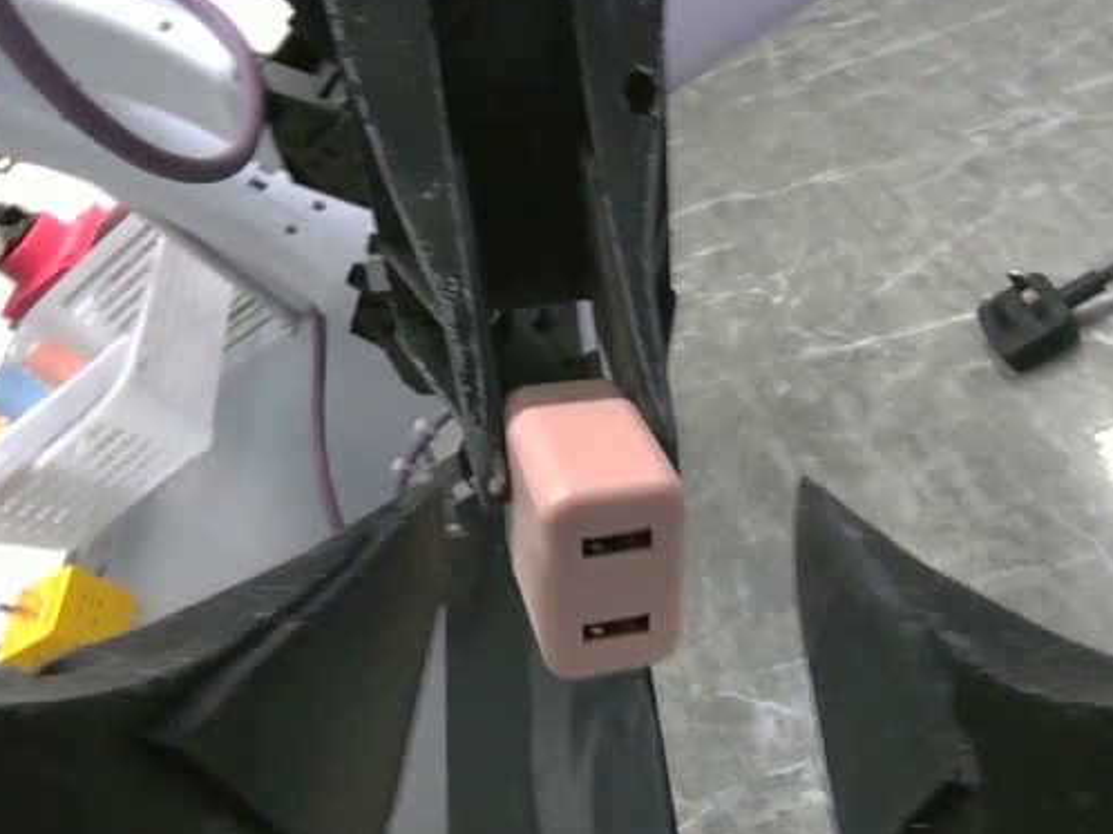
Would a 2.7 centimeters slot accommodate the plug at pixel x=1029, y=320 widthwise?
No
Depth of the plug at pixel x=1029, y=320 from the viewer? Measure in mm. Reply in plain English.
The plug at pixel x=1029, y=320 is at a depth of 382 millimeters.
